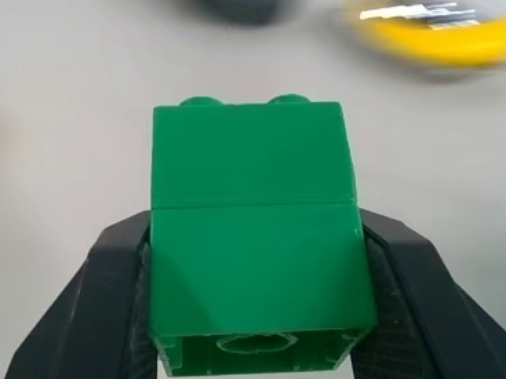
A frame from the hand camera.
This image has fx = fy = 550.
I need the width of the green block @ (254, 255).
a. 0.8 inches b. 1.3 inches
b. 1.3 inches
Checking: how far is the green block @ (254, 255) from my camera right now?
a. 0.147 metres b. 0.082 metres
b. 0.082 metres
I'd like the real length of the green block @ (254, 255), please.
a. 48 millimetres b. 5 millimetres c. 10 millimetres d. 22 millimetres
a. 48 millimetres
